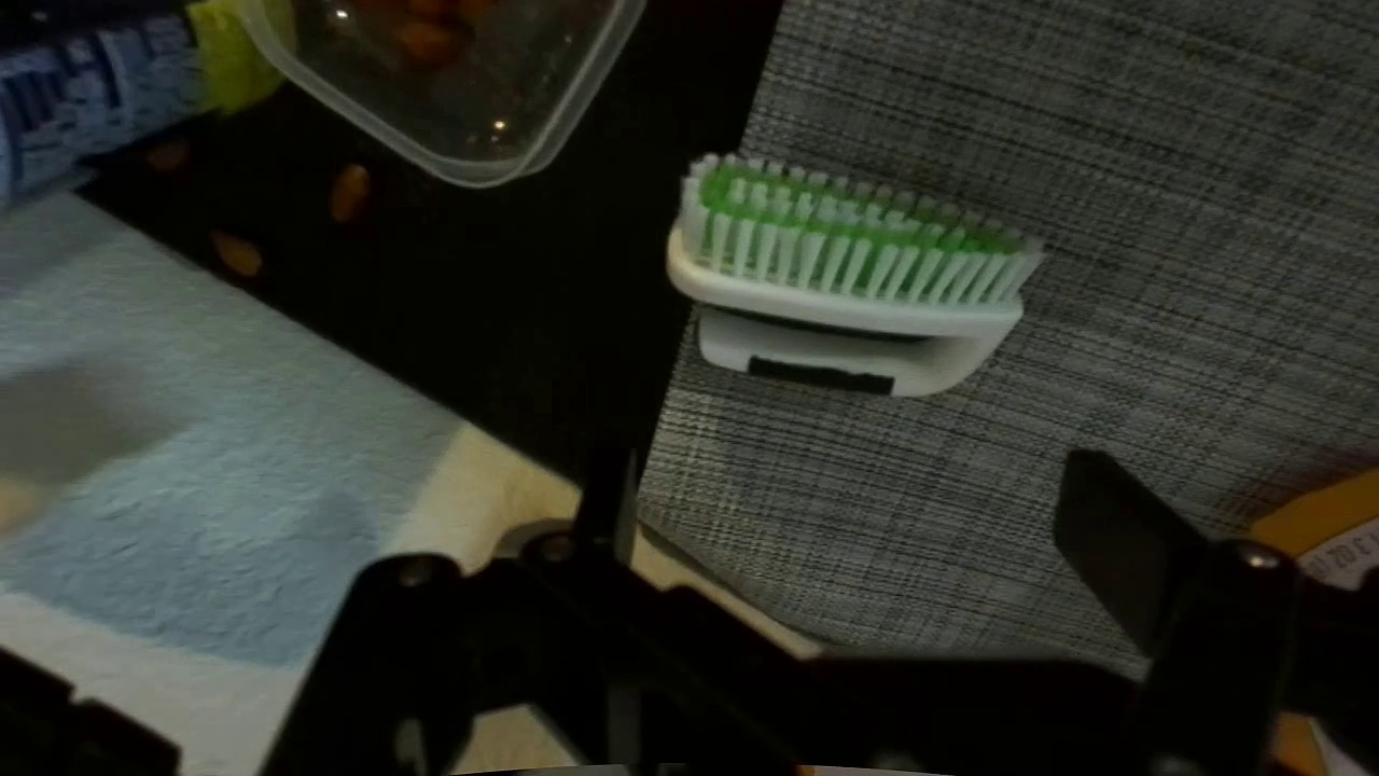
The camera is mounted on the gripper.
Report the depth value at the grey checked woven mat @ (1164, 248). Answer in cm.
23.7cm

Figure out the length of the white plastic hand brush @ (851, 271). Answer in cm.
10.4cm

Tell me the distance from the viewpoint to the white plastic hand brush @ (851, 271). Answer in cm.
21.6cm

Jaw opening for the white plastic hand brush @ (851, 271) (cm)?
5.8cm

